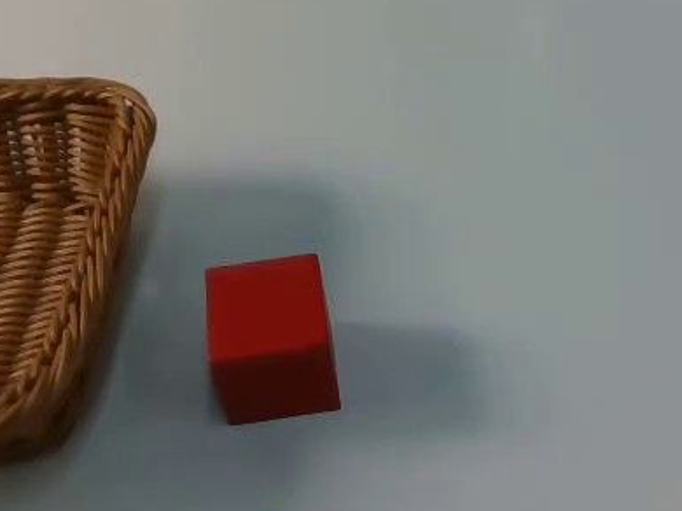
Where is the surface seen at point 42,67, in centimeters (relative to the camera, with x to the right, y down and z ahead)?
(-17.7, -11.2, 64.3)

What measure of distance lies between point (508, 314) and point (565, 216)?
0.07 meters

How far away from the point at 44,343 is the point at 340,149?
0.21 metres

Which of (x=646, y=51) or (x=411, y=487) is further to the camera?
(x=646, y=51)

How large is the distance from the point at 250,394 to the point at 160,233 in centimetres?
13.3

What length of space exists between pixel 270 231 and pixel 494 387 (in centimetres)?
14.5

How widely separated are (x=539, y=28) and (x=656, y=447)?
28.4 cm

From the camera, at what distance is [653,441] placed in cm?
42.8

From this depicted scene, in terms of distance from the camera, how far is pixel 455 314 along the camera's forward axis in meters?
0.48

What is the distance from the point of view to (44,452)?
458 millimetres

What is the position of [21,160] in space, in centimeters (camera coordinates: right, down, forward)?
(-15.7, -4.7, 53.1)

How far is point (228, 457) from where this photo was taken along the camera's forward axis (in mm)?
447

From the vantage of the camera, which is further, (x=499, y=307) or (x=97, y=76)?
(x=97, y=76)

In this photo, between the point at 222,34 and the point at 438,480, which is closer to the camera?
the point at 438,480

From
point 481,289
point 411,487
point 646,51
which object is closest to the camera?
point 411,487

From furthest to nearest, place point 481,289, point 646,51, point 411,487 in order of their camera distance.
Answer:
point 646,51 > point 481,289 > point 411,487

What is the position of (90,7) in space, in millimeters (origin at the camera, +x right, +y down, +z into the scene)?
(-158, -156, 680)

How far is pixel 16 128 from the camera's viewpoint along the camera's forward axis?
522 mm

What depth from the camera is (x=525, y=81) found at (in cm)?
58.9

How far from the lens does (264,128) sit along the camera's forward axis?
1.922 ft

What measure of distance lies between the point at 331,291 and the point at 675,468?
0.17 m

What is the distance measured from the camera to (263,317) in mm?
432

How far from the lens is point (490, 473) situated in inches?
16.84
